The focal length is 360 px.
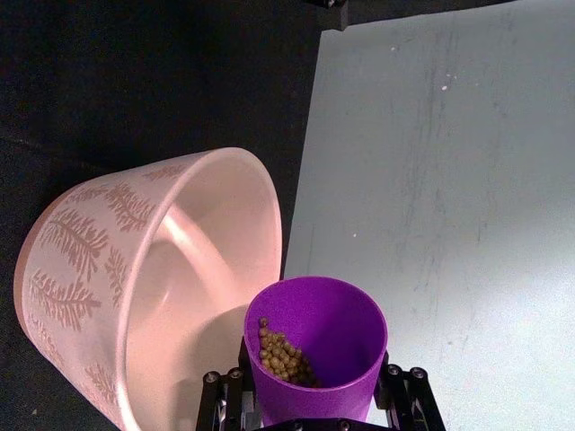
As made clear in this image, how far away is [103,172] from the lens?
18.4 cm

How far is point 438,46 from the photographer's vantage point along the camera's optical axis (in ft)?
2.355

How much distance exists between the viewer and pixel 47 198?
0.157 m

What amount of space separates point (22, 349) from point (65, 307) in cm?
6.1

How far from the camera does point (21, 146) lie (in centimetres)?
14.4

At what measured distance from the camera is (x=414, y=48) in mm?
733

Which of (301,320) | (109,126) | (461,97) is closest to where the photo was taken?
(301,320)

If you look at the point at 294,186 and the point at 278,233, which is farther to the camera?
the point at 294,186

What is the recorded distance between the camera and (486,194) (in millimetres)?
665

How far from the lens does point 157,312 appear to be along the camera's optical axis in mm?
217

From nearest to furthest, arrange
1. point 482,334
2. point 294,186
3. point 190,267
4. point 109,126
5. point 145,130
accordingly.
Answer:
point 109,126 < point 145,130 < point 190,267 < point 294,186 < point 482,334

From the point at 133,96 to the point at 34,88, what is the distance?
0.180ft

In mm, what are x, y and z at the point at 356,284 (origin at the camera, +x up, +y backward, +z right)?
(-140, -725, 142)

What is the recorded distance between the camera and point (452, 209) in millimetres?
681

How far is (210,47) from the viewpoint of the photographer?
0.840 feet

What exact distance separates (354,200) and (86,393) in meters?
0.657

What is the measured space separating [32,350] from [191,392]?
7.8cm

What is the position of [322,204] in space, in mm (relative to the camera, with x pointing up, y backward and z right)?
(25, -763, 76)

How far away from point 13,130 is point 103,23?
7.0 cm

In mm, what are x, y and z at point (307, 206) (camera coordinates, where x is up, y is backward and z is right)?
(22, -772, 46)

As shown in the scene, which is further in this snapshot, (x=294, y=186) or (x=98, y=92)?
(x=294, y=186)

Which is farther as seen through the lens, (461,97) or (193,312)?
(461,97)

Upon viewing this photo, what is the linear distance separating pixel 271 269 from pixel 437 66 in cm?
67.2
